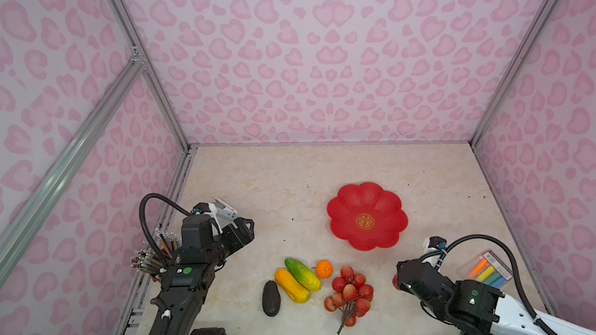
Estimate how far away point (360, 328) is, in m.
0.803
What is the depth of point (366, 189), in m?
1.031
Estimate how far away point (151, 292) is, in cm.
86.7
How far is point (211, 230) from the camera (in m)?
0.645
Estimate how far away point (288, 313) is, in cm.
82.9
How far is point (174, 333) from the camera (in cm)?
47.9
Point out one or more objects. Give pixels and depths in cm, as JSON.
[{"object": "red lychee bunch fake fruit", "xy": [351, 295], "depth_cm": 76.6}]
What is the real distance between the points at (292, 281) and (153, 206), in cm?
57.8
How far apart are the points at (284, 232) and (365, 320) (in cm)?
35.2
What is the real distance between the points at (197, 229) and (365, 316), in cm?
50.5
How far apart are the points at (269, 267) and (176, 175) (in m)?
0.565
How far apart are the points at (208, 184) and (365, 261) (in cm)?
62.5
